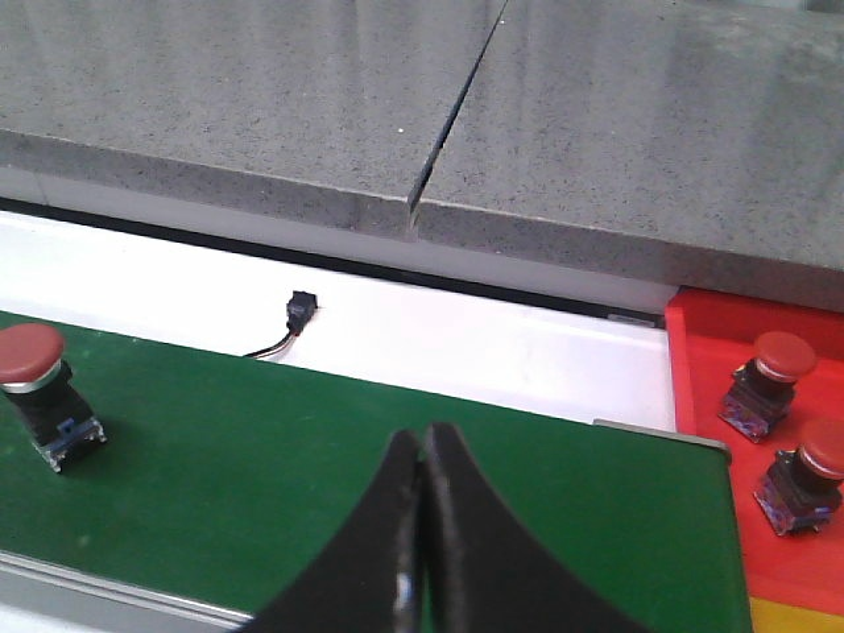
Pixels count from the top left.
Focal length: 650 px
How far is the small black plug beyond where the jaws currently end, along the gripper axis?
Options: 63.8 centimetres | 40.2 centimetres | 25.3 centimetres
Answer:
40.2 centimetres
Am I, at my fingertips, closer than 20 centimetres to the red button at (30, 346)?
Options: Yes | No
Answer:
No
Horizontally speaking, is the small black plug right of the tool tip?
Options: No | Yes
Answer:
No
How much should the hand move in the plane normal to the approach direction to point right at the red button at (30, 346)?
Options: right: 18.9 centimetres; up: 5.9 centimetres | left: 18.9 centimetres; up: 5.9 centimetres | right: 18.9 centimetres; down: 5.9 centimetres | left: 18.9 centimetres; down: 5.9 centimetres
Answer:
left: 18.9 centimetres; down: 5.9 centimetres
